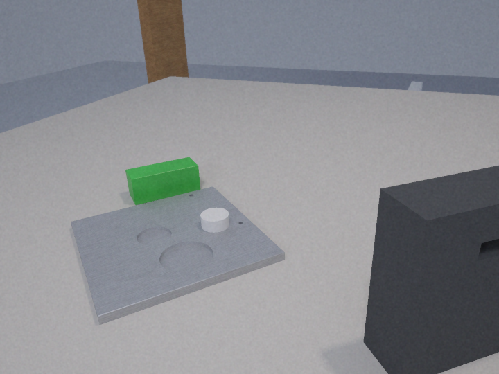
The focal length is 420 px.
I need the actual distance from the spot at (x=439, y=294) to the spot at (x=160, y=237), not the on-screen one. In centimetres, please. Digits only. 26.0
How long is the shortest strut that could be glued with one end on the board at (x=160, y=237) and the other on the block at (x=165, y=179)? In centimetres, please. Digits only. 1.4
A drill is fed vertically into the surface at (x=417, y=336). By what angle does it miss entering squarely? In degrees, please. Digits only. 90
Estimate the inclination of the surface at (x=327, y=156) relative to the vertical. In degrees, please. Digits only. 90
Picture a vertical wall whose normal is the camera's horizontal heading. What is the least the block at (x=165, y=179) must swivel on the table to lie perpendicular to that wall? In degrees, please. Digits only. 65
